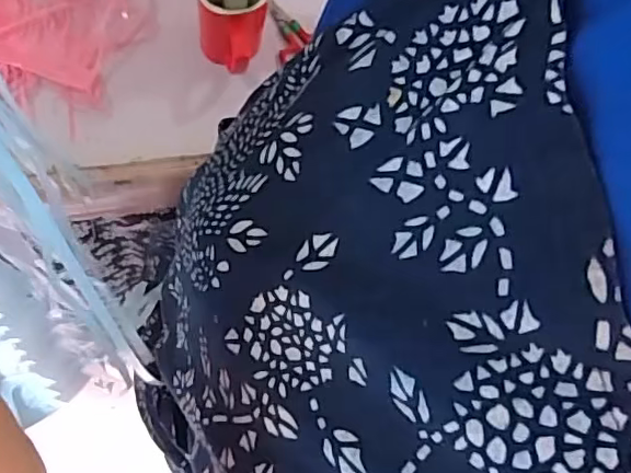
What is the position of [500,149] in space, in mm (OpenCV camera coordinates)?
(50, -24, 193)

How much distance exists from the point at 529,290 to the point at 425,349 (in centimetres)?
3.5

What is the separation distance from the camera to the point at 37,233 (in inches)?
8.76

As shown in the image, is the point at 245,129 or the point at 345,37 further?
the point at 245,129

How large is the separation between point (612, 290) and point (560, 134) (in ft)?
0.139

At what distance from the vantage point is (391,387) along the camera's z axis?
0.210 m

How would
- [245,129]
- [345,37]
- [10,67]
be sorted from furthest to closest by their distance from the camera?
[10,67], [245,129], [345,37]

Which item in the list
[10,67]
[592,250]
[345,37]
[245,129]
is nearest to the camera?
[592,250]

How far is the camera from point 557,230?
0.185 meters

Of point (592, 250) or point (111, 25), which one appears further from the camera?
point (111, 25)

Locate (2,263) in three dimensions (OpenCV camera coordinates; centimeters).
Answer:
(-10.9, 0.9, 19.9)

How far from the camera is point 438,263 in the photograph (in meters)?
0.209

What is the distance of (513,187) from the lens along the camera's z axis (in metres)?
0.194

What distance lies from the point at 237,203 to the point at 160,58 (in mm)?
488

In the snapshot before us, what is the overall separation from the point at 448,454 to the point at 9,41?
2.106ft

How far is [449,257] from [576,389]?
5.2 centimetres

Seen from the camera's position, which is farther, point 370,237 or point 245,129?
point 245,129

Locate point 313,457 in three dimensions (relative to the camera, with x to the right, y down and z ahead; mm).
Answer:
(-1, 82, 229)

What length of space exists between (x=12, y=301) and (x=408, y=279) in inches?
5.33

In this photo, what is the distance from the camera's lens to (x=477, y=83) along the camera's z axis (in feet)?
0.656

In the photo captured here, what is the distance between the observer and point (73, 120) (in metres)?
0.638

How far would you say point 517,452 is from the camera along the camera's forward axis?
0.598 feet

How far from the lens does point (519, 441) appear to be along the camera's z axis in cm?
18.2
